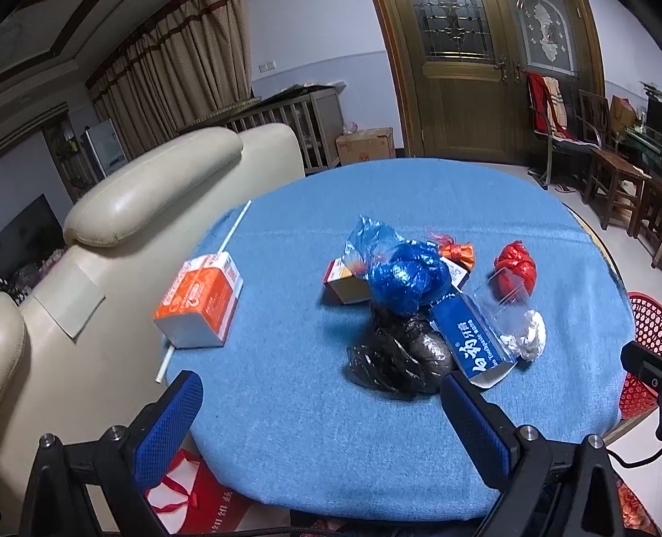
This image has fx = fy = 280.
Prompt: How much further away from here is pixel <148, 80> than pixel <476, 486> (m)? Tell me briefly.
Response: by 2.16 m

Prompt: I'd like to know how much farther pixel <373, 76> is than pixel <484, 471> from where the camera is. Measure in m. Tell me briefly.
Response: Roughly 2.05 m.

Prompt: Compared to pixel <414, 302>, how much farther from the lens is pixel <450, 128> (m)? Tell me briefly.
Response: By about 2.02 m.

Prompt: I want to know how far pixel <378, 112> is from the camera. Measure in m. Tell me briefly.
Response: The camera is 2.34 m from pixel <378, 112>.

